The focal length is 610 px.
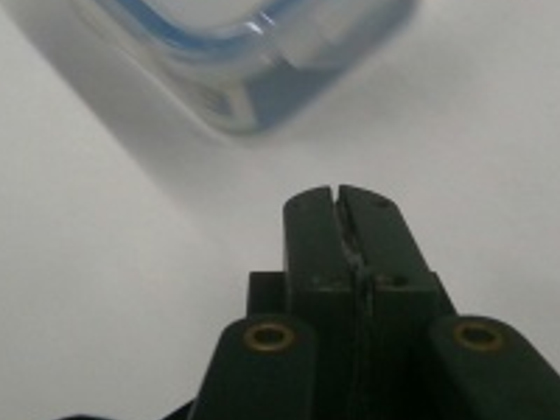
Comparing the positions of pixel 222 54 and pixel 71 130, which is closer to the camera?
pixel 222 54

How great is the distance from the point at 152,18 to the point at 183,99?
50 millimetres

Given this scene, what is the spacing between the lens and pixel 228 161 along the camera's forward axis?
0.595ft

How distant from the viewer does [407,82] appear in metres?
0.18

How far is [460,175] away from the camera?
0.17m

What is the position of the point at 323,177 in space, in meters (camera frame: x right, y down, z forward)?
(0.012, -0.009, 0.175)

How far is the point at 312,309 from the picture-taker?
79mm

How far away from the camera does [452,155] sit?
0.17 metres

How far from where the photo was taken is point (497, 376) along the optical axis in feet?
0.21

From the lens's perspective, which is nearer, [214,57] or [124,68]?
[214,57]

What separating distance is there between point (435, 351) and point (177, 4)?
0.346 feet

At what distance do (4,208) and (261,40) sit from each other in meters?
0.10

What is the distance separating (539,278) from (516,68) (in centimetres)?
6.6

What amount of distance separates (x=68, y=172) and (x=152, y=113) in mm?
31

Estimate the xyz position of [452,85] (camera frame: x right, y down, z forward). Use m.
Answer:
(0.052, -0.038, 0.182)

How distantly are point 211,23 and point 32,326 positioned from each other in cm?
9.6

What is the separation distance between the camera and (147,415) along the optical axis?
154 mm

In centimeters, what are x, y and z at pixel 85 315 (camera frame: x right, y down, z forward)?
(-5.3, 2.9, 16.7)

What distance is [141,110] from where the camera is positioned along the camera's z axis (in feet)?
0.63

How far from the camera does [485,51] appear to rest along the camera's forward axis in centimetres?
18.6
